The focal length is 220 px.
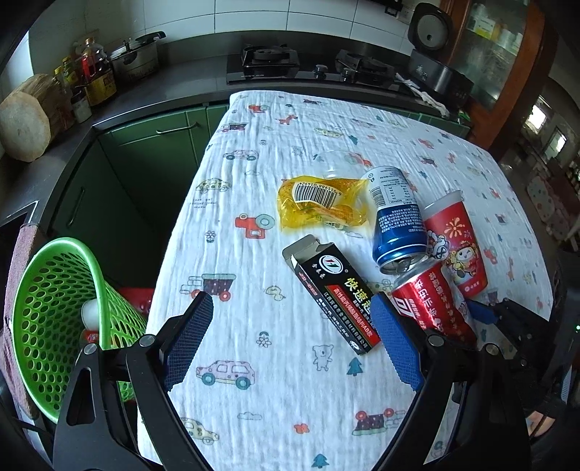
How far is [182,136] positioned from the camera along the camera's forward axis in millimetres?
582

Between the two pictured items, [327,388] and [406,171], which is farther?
[406,171]

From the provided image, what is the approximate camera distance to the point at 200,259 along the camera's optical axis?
225 mm

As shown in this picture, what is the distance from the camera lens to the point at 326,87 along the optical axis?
0.57 meters

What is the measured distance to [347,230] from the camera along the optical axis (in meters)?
0.26

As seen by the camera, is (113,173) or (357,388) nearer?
(357,388)

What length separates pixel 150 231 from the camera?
88.5cm

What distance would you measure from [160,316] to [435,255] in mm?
296

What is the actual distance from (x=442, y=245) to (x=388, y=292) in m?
0.08

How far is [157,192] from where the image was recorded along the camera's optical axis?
28.74 inches

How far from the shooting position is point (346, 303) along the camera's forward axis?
0.20m

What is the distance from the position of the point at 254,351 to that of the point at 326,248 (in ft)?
0.41

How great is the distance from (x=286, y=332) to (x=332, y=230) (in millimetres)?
129

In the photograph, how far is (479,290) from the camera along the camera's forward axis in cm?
17.7

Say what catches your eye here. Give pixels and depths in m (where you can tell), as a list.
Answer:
- green basket [54, 319]
- black box [334, 294]: 0.200 m

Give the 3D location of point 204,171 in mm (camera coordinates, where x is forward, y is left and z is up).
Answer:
(295, 125, 89)

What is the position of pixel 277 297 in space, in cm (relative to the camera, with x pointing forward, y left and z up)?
(21.3, 1.4, -6.3)

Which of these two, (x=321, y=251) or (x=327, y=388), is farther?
(x=321, y=251)
